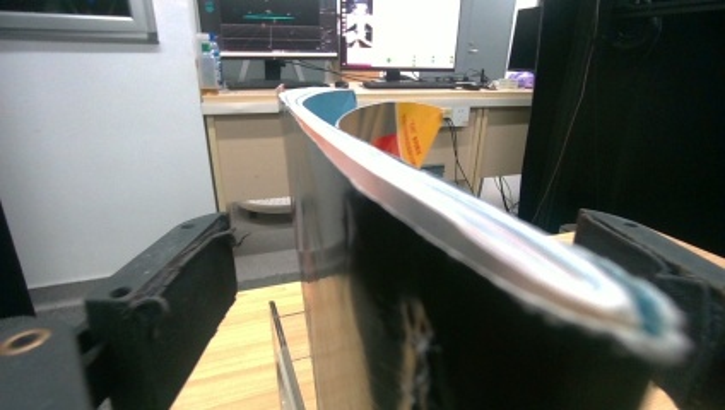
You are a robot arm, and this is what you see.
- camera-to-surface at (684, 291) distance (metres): 0.06
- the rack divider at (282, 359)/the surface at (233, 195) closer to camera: rack divider at (282, 359)
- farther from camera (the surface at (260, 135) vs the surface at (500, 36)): surface at (500, 36)
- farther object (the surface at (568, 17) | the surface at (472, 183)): surface at (472, 183)
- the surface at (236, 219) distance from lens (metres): 2.04
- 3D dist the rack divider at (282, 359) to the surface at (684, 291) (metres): 0.17
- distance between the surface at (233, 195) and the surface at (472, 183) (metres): 1.12
